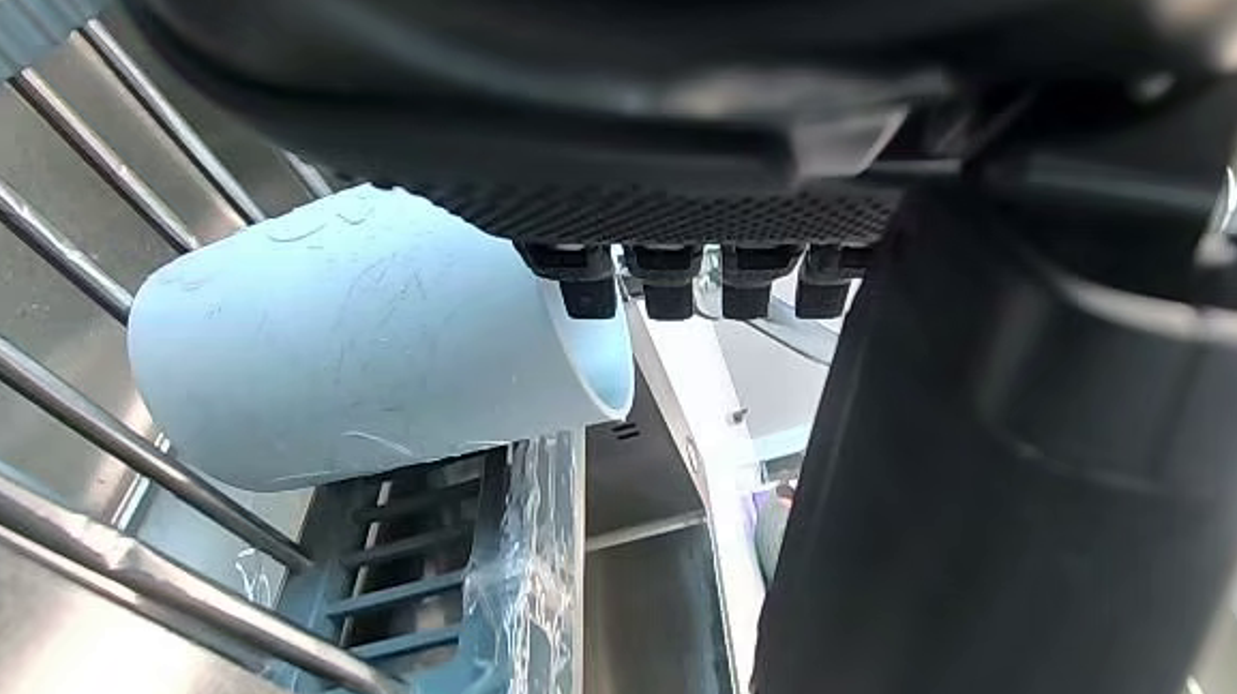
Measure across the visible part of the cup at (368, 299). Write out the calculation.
Actual size: about 6.9 cm
Opposite edges: (345, 192), (405, 466)
Apparent size = sqrt((405 - 345)^2 + (466 - 192)^2) = 280 px
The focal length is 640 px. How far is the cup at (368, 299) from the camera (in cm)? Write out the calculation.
Depth = focal length * actual size / apparent size = 640 * 6.9 / 280 = 15.8 cm
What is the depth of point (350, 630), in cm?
19.3
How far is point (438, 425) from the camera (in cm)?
15.8
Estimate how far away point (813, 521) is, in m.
0.067
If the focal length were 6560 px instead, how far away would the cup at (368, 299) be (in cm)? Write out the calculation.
Depth = focal length * actual size / apparent size = 6560 * 6.9 / 280 = 161.7 cm
